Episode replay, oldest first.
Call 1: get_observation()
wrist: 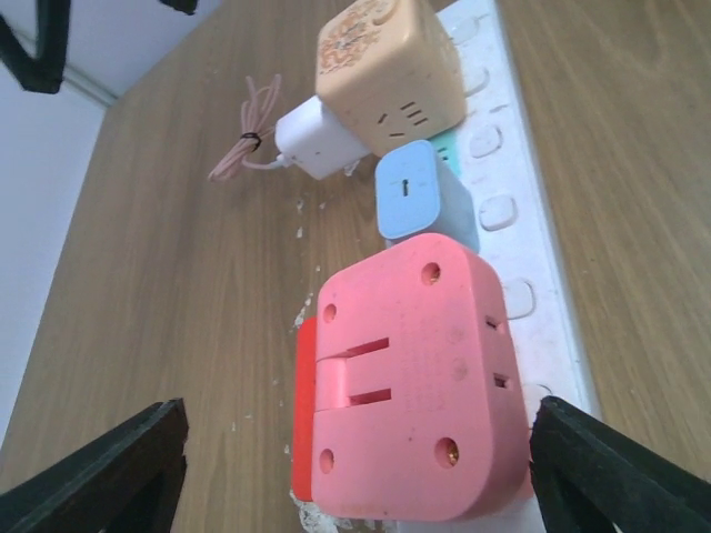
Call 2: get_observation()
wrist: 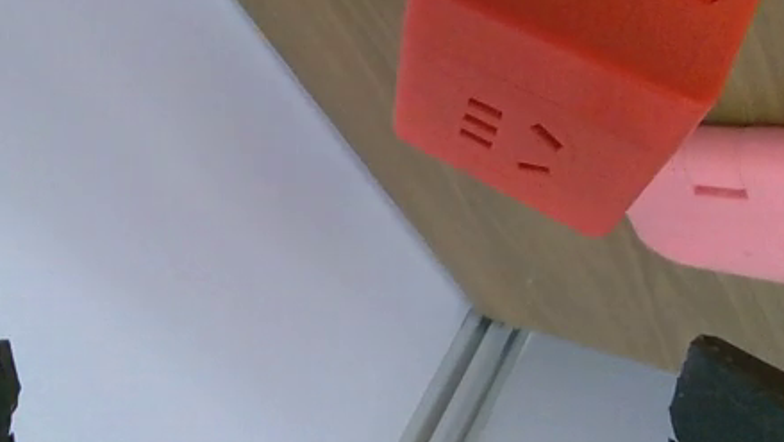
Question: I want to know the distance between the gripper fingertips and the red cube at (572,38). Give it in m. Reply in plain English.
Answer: 0.071 m.

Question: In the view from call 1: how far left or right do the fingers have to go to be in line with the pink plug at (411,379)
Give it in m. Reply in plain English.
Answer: Roughly 0.012 m right.

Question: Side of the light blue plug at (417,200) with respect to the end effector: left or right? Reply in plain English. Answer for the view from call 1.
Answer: Right, as far as I can tell.

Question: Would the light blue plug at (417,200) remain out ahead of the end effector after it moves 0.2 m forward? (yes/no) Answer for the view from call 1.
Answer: no

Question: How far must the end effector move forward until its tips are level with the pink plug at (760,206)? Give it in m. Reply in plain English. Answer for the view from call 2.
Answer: 0.092 m or so.

